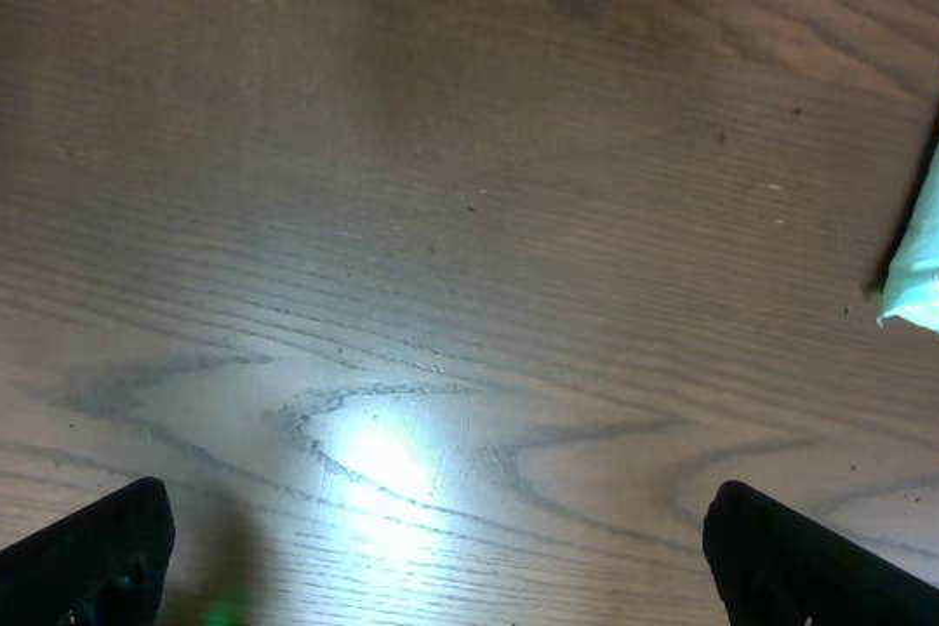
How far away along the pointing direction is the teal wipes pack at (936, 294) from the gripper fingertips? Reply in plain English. Close to 18.3 centimetres.
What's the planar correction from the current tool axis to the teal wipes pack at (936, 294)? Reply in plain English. Go 24.8 centimetres to the right and 4.1 centimetres down.
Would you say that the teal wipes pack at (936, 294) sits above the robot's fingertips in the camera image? Yes.
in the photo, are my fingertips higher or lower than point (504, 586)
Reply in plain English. In the photo, the fingertips appear higher than point (504, 586).
